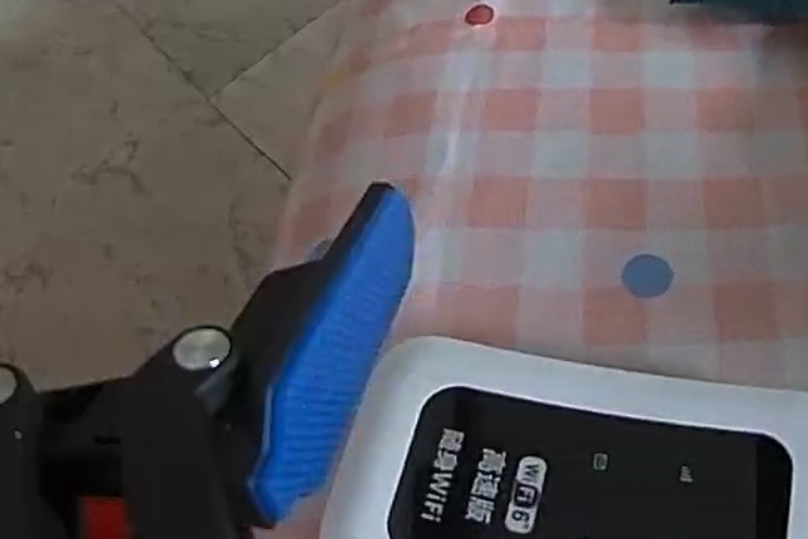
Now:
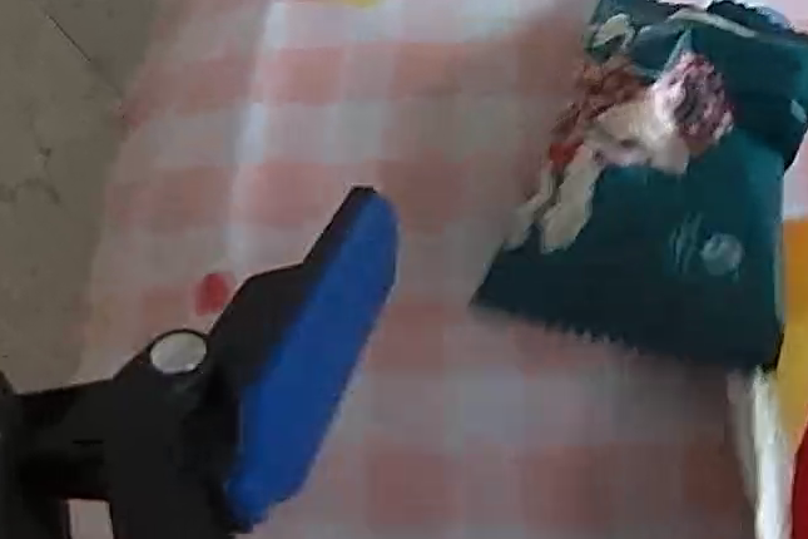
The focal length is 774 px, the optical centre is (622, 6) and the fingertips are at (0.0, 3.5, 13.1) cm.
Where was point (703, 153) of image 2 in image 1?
out of view
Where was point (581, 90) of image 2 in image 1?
out of view
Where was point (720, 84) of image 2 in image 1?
out of view
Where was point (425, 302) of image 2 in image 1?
[628, 16]
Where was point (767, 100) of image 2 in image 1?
out of view
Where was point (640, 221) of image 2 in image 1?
out of view
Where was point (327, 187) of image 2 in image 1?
out of view
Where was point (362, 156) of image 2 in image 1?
out of view
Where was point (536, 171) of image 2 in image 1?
out of view
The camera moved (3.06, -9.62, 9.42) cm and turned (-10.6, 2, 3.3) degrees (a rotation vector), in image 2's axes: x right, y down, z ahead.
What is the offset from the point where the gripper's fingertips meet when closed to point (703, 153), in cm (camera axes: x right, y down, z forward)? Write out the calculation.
Match in image 1: out of view, so can't triangulate
Depth by eye ≈ 13.8 cm
Right of the camera = (x − centre x) × depth / focal length = (703 − 622) × 13.8 / 774 = 1.4 cm
Down from the camera = (y − centre y) × depth / focal length = (153 − 6) × 13.8 / 774 = 2.6 cm
Offset = (right, down, depth) − fingertips = (1.4, 2.6, 13.8) − (0.0, 3.5, 13.1) = (1.4, -0.9, 0.7) cm
Would the fingertips close on that exact spot? maybe
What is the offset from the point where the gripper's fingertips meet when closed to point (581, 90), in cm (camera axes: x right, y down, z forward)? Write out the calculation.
Match in image 1: out of view, so can't triangulate
Depth by eye ≈ 15.0 cm
Right of the camera = (x − centre x) × depth / focal length = (581 − 622) × 15.0 / 774 = -0.8 cm
Down from the camera = (y − centre y) × depth / focal length = (90 − 6) × 15.0 / 774 = 1.6 cm
Offset = (right, down, depth) − fingertips = (-0.8, 1.6, 15.0) − (0.0, 3.5, 13.1) = (-0.8, -1.9, 1.9) cm
Would the fingertips close on that exact spot? no
